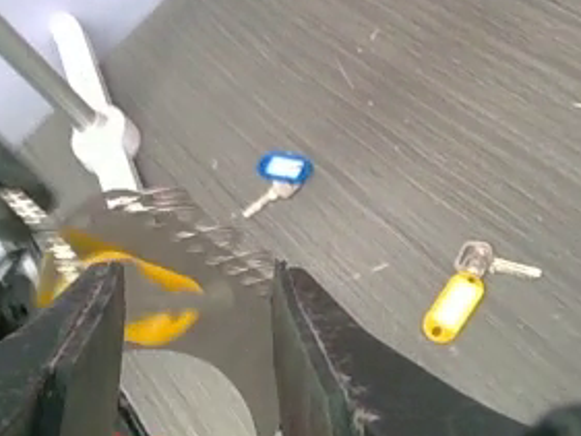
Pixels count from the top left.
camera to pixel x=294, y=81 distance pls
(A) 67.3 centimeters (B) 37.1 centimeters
A
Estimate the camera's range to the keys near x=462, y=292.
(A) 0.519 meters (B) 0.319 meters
A
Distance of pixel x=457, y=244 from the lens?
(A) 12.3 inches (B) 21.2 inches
B
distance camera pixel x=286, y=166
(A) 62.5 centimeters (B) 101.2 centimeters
A
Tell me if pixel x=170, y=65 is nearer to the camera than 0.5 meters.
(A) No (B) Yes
A
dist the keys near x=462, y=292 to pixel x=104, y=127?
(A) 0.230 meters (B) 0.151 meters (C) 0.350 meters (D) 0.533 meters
C
